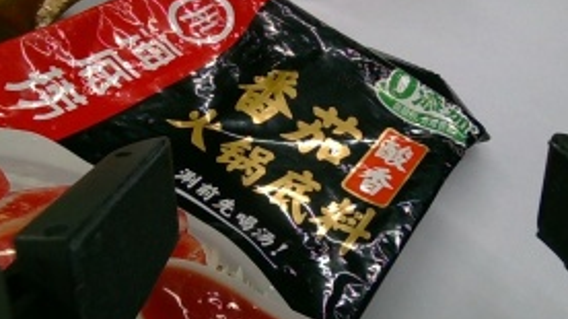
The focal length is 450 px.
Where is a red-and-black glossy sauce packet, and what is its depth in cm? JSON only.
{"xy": [322, 132], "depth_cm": 15.8}
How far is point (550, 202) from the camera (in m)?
0.091
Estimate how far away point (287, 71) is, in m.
0.170
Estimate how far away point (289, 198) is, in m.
0.139
